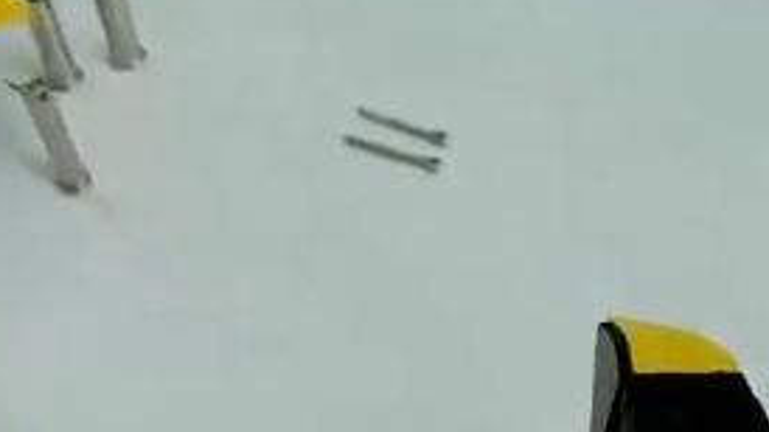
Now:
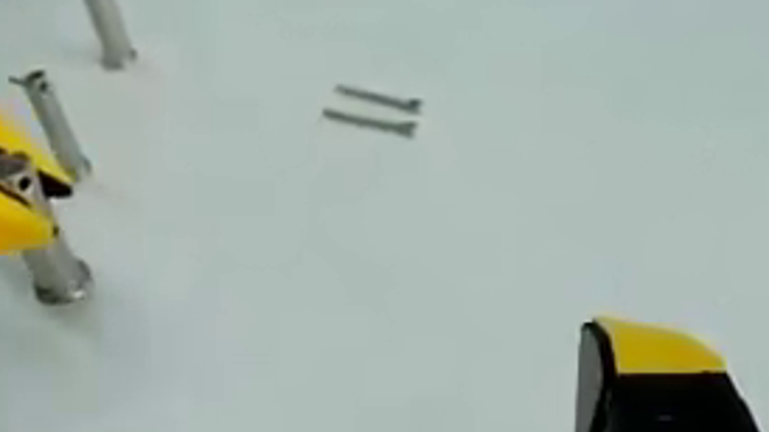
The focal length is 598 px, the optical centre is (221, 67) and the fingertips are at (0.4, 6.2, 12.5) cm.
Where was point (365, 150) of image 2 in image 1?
[386, 180]
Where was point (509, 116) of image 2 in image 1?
[536, 152]
